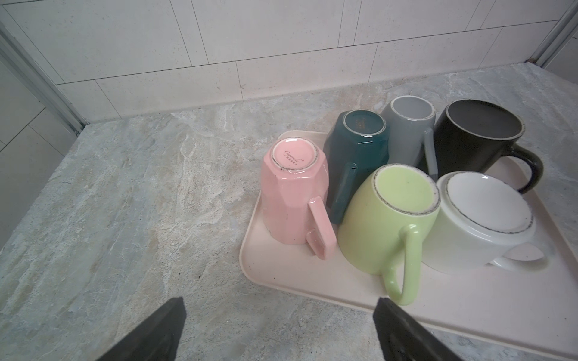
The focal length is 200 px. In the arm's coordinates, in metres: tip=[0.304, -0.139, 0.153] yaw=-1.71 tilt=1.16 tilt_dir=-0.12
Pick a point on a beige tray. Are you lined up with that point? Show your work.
Beige tray: pixel (496, 305)
Where the gripper would land, going straight down: (284, 343)
Offset right in the picture ≈ 0.230 m
Offset up in the picture ≈ 0.029 m
Picture right, in the arm's axes = (cos(yaw), sin(yaw)) = (cos(-1.71), sin(-1.71)) = (-0.139, -0.990)
Picture up, in the arm's axes = (-sin(yaw), cos(yaw)) = (0.990, -0.139)
Move = offset right × picture right + offset up × picture up = 0.230 × (-0.139, -0.990) + 0.029 × (0.990, -0.139) = (-0.003, -0.232) m
New position = tip + move = (0.304, -0.139) + (-0.003, -0.232) = (0.301, -0.371) m
Distance to move = √((-0.003)² + (-0.232)²) = 0.232 m
Lined up (within 0.02 m)? 0.232 ≥ 0.02, so no
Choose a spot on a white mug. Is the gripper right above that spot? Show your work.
White mug: pixel (484, 221)
Where the gripper would land, going straight down: (284, 343)
Offset right in the picture ≈ 0.189 m
Offset up in the picture ≈ 0.077 m
Picture right, in the arm's axes = (cos(yaw), sin(yaw)) = (cos(-1.71), sin(-1.71)) = (-0.139, -0.990)
Picture up, in the arm's axes = (-sin(yaw), cos(yaw)) = (0.990, -0.139)
Move = offset right × picture right + offset up × picture up = 0.189 × (-0.139, -0.990) + 0.077 × (0.990, -0.139) = (0.050, -0.198) m
New position = tip + move = (0.304, -0.139) + (0.050, -0.198) = (0.354, -0.337) m
Distance to move = √(0.050² + (-0.198)²) = 0.204 m
Lined up (within 0.02 m)? 0.204 ≥ 0.02, so no
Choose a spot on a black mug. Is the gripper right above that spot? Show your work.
Black mug: pixel (478, 131)
Where the gripper would land, going straight down: (284, 343)
Offset right in the picture ≈ 0.232 m
Offset up in the picture ≈ 0.177 m
Picture right, in the arm's axes = (cos(yaw), sin(yaw)) = (cos(-1.71), sin(-1.71)) = (-0.139, -0.990)
Picture up, in the arm's axes = (-sin(yaw), cos(yaw)) = (0.990, -0.139)
Move = offset right × picture right + offset up × picture up = 0.232 × (-0.139, -0.990) + 0.177 × (0.990, -0.139) = (0.143, -0.254) m
New position = tip + move = (0.304, -0.139) + (0.143, -0.254) = (0.447, -0.393) m
Distance to move = √(0.143² + (-0.254)²) = 0.291 m
Lined up (within 0.02 m)? 0.291 ≥ 0.02, so no
